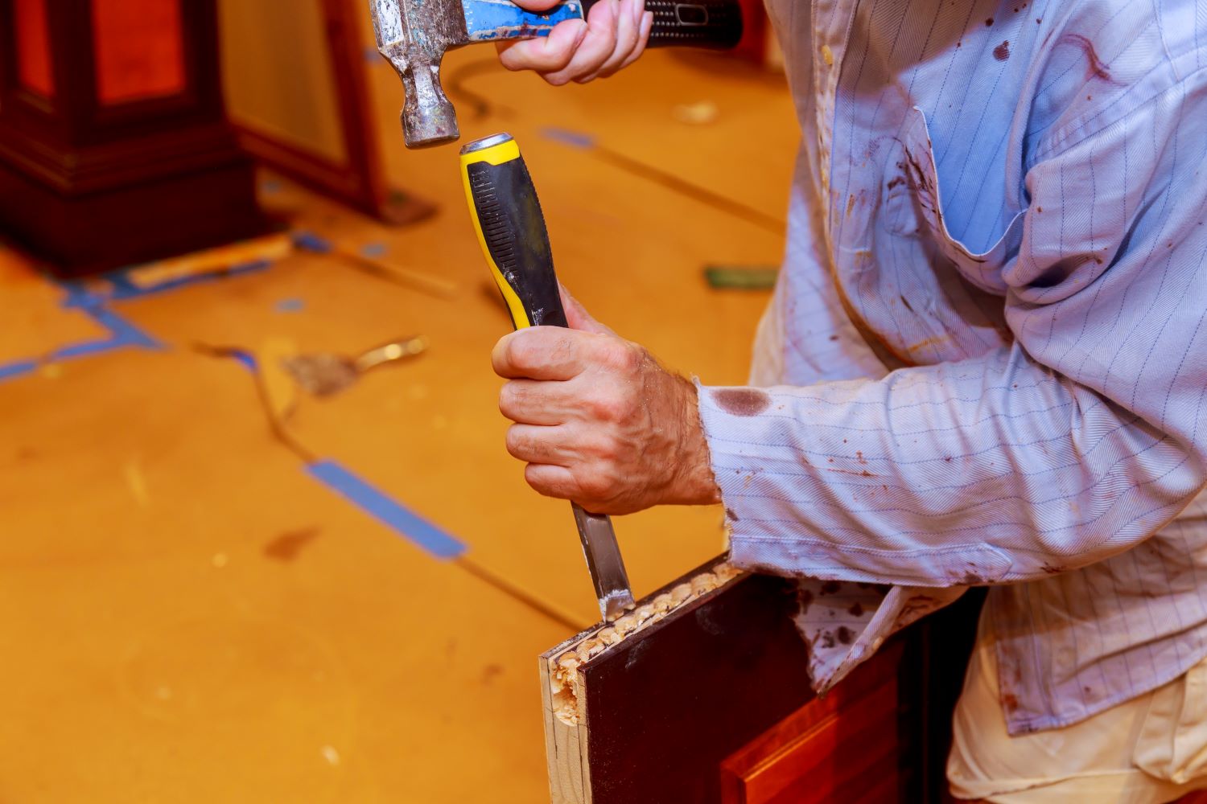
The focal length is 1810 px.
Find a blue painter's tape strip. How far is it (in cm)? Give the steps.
Pixel: (179, 282)
Edges: (109, 294), (270, 264)
Size in pixels = √((270 − 109)² + (294 − 264)²) = 164 px
Physical size ≈ 23.3 cm
Depth = focal length × physical size / size in pixels = 1810 × 23.3 / 164 = 257.2 cm
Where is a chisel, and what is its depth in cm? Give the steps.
Pixel: (533, 308)
Edges: (487, 137), (617, 615)
Size in pixels = √((617 − 487)² + (615 − 137)²) = 495 px
Physical size ≈ 24.7 cm
Depth = focal length × physical size / size in pixels = 1810 × 24.7 / 495 = 90.3 cm
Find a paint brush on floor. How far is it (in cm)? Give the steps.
Pixel: (347, 367)
Edges: (294, 379), (426, 345)
Size in pixels = √((426 − 294)² + (379 − 345)²) = 136 px
Physical size ≈ 16.9 cm
Depth = focal length × physical size / size in pixels = 1810 × 16.9 / 136 = 224.9 cm
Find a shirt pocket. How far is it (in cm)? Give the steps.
Pixel: (931, 210)
Edges: (900, 140), (1003, 294)
Size in pixels = √((1003 − 900)² + (294 − 140)²) = 185 px
Physical size ≈ 9.5 cm
Depth = focal length × physical size / size in pixels = 1810 × 9.5 / 185 = 92.9 cm
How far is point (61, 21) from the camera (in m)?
2.416
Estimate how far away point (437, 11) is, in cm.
100.4
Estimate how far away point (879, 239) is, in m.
0.985
